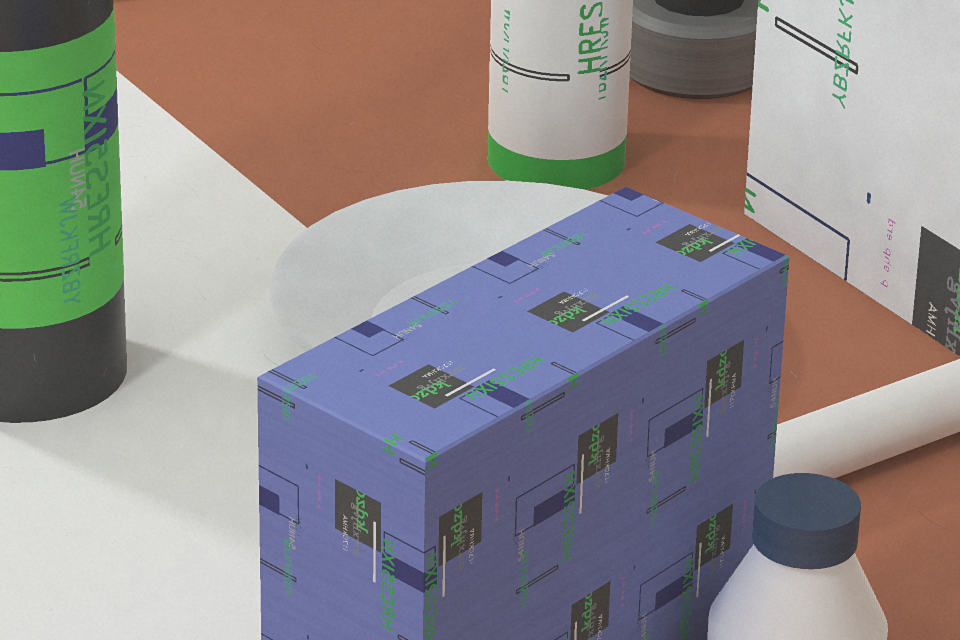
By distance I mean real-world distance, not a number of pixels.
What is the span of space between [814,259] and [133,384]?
28.4cm

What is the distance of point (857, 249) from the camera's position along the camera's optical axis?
1335 millimetres

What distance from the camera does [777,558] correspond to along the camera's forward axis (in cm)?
95.4

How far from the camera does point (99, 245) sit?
4.023 ft

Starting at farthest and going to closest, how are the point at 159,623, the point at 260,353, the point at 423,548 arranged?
the point at 260,353 > the point at 159,623 > the point at 423,548

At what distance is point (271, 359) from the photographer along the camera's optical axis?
4.221 ft

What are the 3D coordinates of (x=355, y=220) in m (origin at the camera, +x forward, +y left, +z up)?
(1.346, 0.049, 0.039)

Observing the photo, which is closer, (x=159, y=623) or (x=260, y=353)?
(x=159, y=623)

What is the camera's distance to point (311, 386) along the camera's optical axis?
906mm

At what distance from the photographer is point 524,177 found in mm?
1411

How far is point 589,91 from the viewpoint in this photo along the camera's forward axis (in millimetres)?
1389

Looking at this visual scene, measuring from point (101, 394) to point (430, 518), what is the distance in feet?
1.286

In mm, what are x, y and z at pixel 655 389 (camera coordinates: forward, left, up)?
(946, -49, -19)

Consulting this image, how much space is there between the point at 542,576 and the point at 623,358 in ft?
0.212

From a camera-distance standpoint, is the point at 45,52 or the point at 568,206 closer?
the point at 45,52

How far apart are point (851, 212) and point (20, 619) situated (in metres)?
0.386

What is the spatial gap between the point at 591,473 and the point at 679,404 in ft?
0.126

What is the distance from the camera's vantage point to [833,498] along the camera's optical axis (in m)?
0.961

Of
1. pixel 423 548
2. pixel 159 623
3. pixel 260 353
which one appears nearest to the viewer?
pixel 423 548

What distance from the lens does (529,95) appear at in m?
1.391

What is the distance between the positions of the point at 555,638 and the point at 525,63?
47.4 cm

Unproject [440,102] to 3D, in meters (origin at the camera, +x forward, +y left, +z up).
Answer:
(1.481, 0.017, 0.095)
